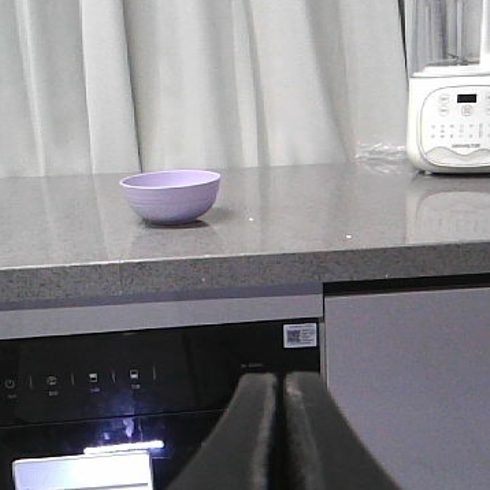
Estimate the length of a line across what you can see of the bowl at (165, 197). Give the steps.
True span ≈ 11.4 cm
Edge pixels: (125, 197), (215, 197)
Span in pixels = 215 − 125 = 90 px
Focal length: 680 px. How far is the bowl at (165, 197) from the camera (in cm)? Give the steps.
Depth = focal length × true span / span in pixels = 680 × 11.4 / 90 = 86.1 cm
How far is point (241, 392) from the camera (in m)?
0.11
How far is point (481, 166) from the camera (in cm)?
110.9
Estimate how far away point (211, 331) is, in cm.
78.9
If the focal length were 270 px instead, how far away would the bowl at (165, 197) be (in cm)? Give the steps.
Depth = focal length × true span / span in pixels = 270 × 11.4 / 90 = 34.2 cm
